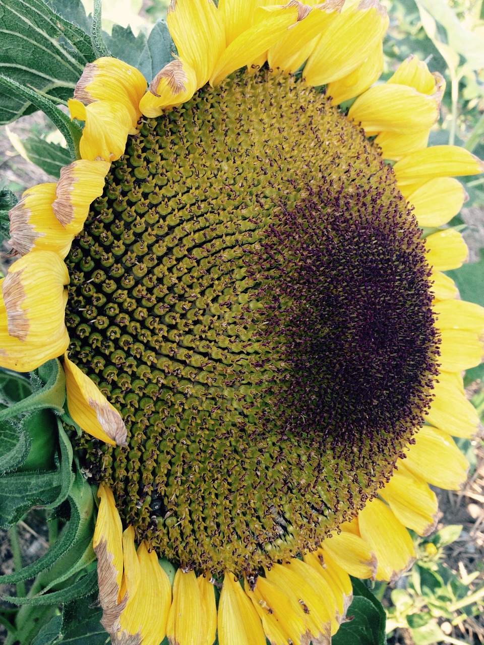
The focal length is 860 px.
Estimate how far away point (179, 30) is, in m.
0.371
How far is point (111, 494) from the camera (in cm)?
37.4
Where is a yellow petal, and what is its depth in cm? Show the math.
Position in the image: (109, 559)
Endpoints: (104, 484), (112, 631)
Span in the image = √((112 − 104)² + (631 − 484)²) = 147 px
True span ≈ 6.2 cm
Distance = focal length × true span / span in the image = 860 × 6.2 / 147 = 36.3 cm
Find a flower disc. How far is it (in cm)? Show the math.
Position in the image: (252, 325)
Endpoints: (241, 573), (264, 73)
Span in the image = √((264 − 241)² + (573 − 73)²) = 501 px
True span ≈ 22.1 cm
Distance = focal length × true span / span in the image = 860 × 22.1 / 501 = 37.9 cm
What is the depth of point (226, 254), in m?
0.372
